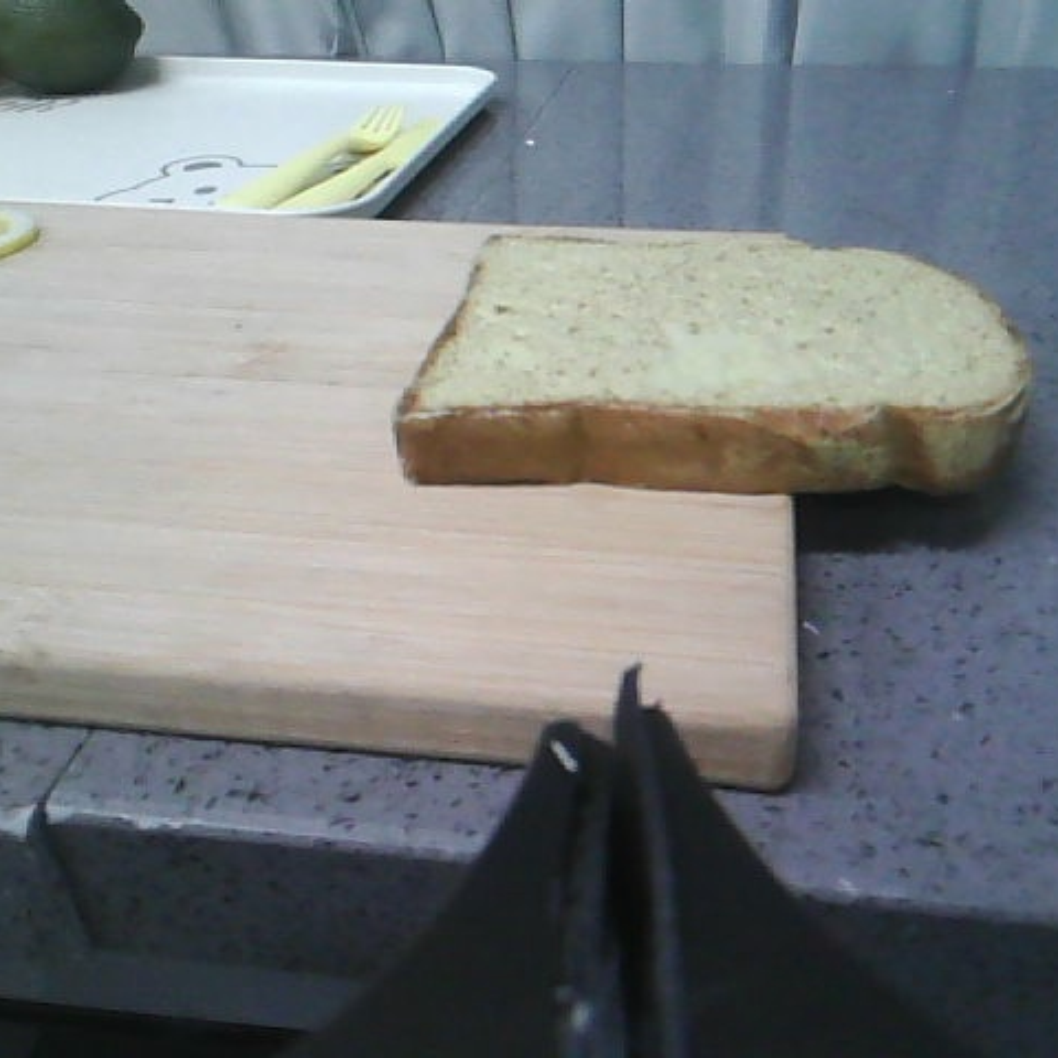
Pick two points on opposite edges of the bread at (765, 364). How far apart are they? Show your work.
Actual span ≈ 14.2 cm
Edge pixels: (424, 364), (1028, 364)
Span in the image = 1028 - 424 = 604 px
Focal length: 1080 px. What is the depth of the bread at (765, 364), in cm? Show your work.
Distance = focal length · actual span / span in the image = 1080 · 14.2 / 604 = 25.4 cm
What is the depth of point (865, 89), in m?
0.637
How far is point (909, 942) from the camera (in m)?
0.173
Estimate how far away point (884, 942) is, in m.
0.173
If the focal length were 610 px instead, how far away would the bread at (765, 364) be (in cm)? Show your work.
Distance = focal length · actual span / span in the image = 610 · 14.2 / 604 = 14.3 cm
